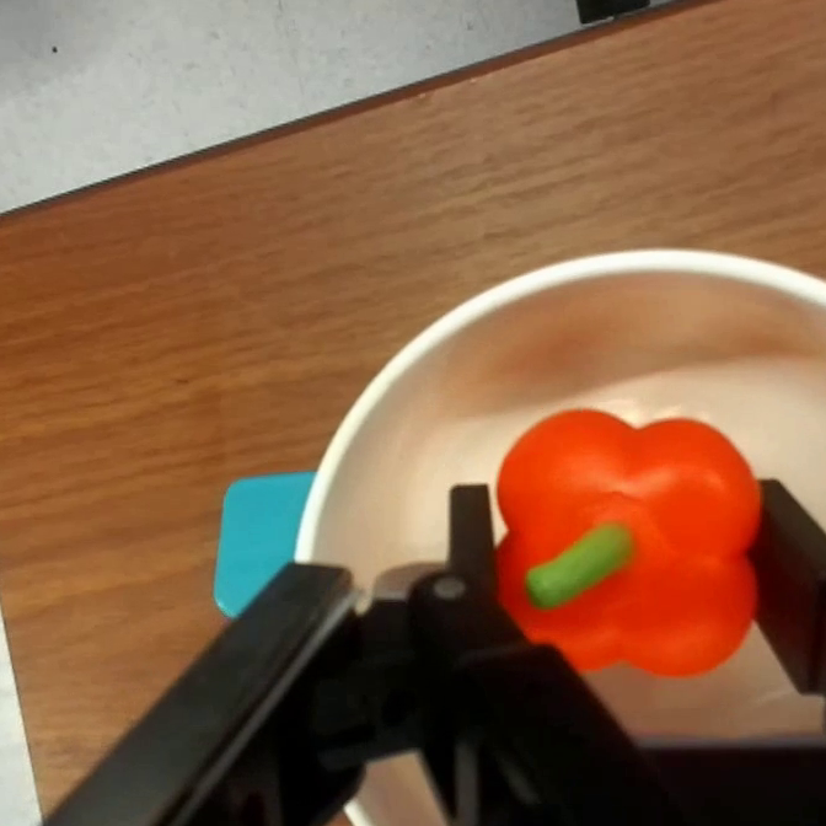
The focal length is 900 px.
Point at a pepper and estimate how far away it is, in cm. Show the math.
Location: (648, 552)
Opposite edges: (623, 663), (630, 424)
Apparent span = sqrt((630 - 623)^2 + (663 - 424)^2) = 239 px
Physical span: about 4.1 cm
Depth = focal length * physical span / apparent span = 900 * 4.1 / 239 = 15.4 cm
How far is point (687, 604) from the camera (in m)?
0.149
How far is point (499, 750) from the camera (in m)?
0.091
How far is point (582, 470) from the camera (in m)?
0.153
